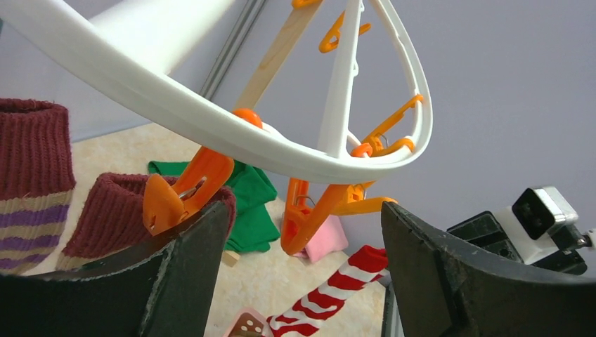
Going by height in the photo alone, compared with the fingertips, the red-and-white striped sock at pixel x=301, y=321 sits lower.
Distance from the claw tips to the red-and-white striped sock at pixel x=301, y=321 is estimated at 0.247 m.
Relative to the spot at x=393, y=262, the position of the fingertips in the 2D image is higher.
